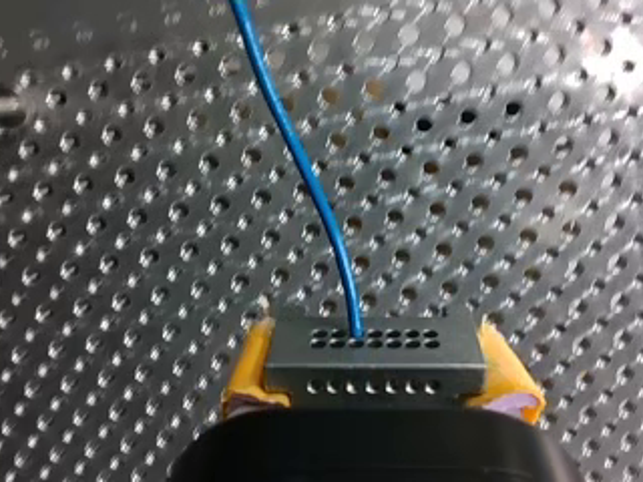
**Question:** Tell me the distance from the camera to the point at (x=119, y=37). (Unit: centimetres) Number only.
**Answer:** 27.3

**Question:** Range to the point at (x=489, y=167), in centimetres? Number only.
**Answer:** 27.3

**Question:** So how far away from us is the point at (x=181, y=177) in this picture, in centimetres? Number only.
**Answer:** 28.7

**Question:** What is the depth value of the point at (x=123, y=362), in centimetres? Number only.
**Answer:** 31.8

